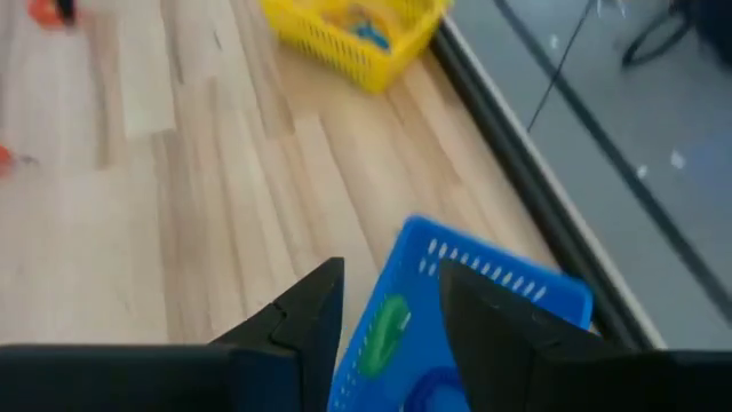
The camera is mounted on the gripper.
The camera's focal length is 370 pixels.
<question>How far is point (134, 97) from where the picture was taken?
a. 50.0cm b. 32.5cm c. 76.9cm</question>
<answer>b.</answer>
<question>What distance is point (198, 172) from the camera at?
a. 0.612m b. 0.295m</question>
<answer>b.</answer>
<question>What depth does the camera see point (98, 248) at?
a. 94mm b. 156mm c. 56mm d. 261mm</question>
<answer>d.</answer>
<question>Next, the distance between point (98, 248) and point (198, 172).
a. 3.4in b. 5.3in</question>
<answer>a.</answer>
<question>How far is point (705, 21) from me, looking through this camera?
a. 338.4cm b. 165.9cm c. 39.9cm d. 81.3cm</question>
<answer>b.</answer>
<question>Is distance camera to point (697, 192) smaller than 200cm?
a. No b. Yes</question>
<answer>b.</answer>
